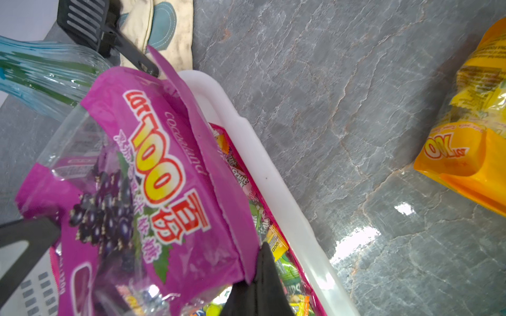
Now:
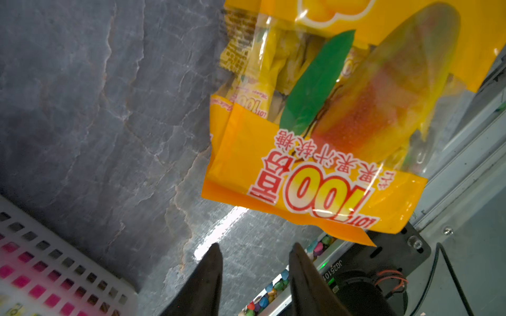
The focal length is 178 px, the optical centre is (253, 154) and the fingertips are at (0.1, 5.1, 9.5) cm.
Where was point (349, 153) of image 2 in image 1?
out of view
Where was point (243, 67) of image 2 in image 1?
[482, 105]
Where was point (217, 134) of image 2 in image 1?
[475, 148]
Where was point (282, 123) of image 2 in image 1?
out of view
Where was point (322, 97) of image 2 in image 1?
out of view
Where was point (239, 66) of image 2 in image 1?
[477, 104]
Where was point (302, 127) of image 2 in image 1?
out of view
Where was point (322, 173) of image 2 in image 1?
out of view
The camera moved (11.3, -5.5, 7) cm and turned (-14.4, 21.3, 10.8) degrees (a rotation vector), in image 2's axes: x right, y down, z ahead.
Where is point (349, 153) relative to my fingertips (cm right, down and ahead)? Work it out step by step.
Same point in image 1: out of view, so can't triangulate
Depth ≈ 9.8 cm
Right of the camera = (x − centre x) × depth / focal length = (349 − 253) × 9.8 / 178 = 5.3 cm
Down from the camera = (y − centre y) × depth / focal length = (153 − 154) × 9.8 / 178 = -0.1 cm
Offset = (right, down, depth) − fingertips = (5.3, -0.1, 9.8) − (0.1, 5.1, 9.5) = (5.2, -5.2, 0.3) cm
Is that point where the fingertips would close? no
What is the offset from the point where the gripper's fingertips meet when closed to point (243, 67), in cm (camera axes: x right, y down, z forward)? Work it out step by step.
Same point in image 1: (482, 105)
Lens distortion: small
Corrected for the turn = (482, 105) rotated by (14.4, -21.3, -10.8) degrees = (361, 46)
Shift in x = 361 − 243 = 118 px
Pixels from centre = 361 − 253 = 108 px
Depth = (focal length × move right − pixels from centre × move ahead) / shift = (178 × 11.3 − 108 × 7) / 118 = (2011.4 − 756) / 118 = 1255.4 / 118 = 10.6 cm
Right of the camera ≈ -0.6 cm
Down from the camera ≈ -4.8 cm
Offset = (right, down, depth) − fingertips = (-0.6, -4.8, 10.6) − (0.1, 5.1, 9.5) = (-0.7, -9.9, 1.1) cm
Is that point where the fingertips would close? no
